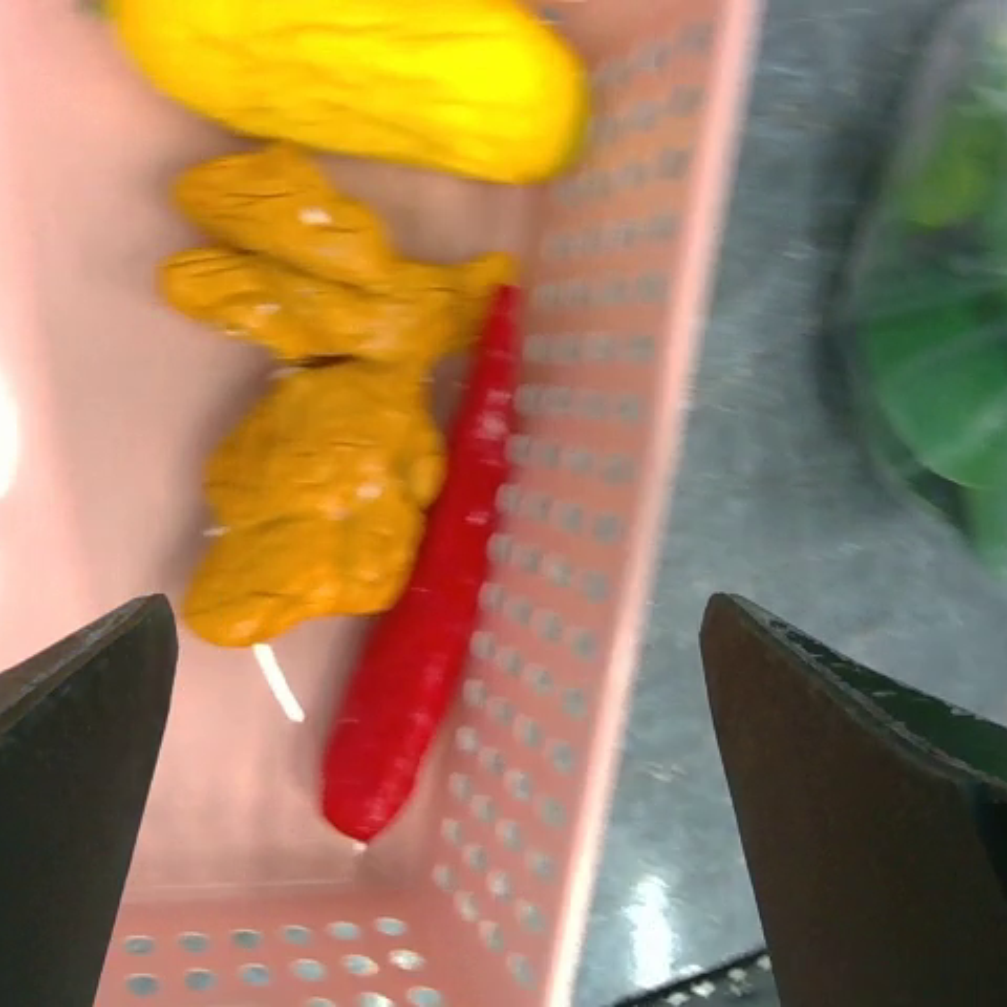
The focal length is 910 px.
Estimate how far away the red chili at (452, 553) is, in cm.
26.2
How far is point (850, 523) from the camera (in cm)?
35.1
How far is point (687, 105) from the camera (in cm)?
21.3
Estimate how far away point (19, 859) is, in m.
0.094
